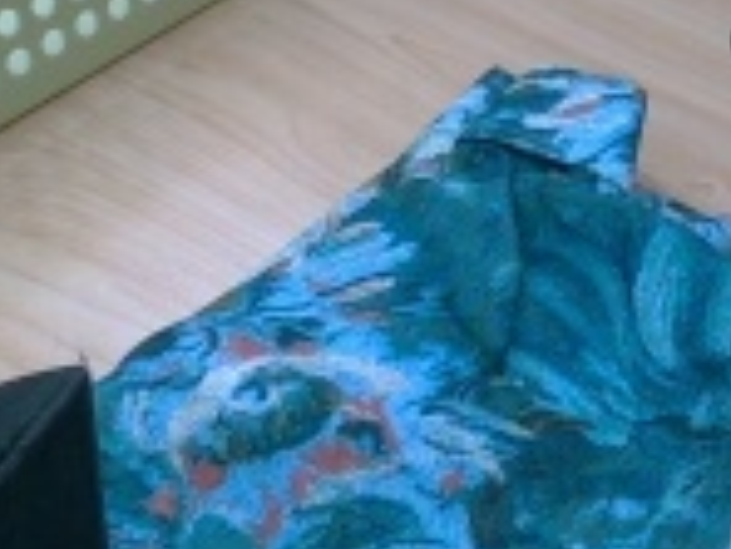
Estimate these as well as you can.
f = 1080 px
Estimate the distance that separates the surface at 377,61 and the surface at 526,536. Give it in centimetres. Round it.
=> 22 centimetres or so.
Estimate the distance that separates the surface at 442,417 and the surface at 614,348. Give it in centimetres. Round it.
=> 6 centimetres or so.
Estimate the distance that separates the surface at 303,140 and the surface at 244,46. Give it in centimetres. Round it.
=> 6 centimetres or so.
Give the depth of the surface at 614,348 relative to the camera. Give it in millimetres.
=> Looks like 287 millimetres.
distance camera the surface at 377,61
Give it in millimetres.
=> 418 millimetres, roughly.
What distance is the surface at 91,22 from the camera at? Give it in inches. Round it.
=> Close to 16 inches.
